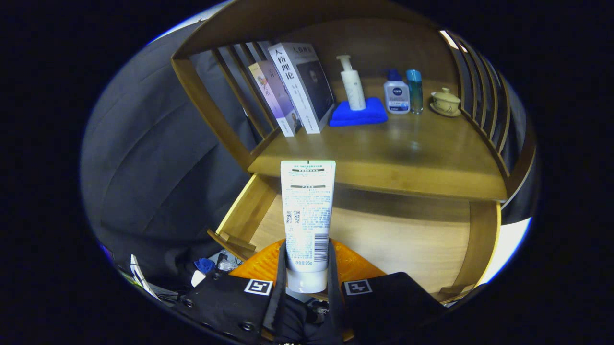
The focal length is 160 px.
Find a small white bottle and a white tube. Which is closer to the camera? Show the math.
Small white bottle: pixel (396, 96), depth ≈ 27.4 cm
White tube: pixel (307, 211), depth ≈ 10.6 cm
Comparison: 10.6 < 27.4
Answer: white tube
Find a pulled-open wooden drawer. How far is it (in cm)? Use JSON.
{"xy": [398, 239], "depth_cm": 23.2}
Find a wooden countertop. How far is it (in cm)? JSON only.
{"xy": [398, 148], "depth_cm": 24.3}
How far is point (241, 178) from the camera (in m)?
0.90
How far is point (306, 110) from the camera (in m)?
0.31
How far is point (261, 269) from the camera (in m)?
0.08
